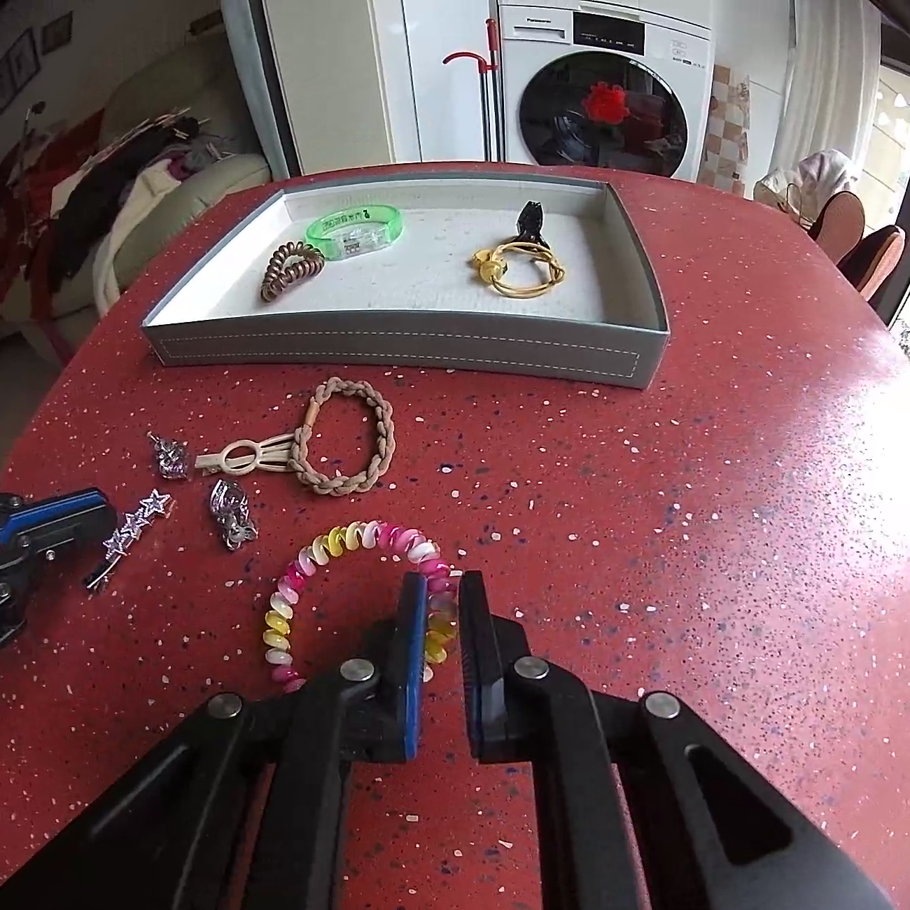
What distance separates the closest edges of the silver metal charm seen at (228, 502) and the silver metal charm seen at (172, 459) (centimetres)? 2.3
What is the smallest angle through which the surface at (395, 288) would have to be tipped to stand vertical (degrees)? 89
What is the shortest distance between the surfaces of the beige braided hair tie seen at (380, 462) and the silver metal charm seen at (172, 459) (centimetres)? 5.8
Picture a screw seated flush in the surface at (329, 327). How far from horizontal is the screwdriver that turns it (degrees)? 4
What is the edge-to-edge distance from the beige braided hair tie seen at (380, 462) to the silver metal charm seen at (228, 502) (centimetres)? 2.3
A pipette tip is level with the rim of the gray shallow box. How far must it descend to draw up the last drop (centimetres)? 3.1
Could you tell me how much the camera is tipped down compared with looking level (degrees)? 54
